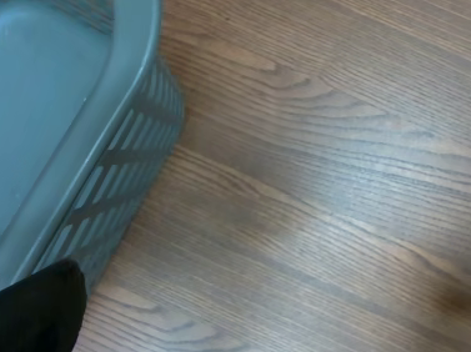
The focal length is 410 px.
**Question:** Relative to the hand, does the grey basket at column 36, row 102 fall on the left or right?
**Answer:** Left

**Question:** Looking down the gripper's axis, how far ahead of the tips is the grey basket?
**Answer:** 33.4 cm

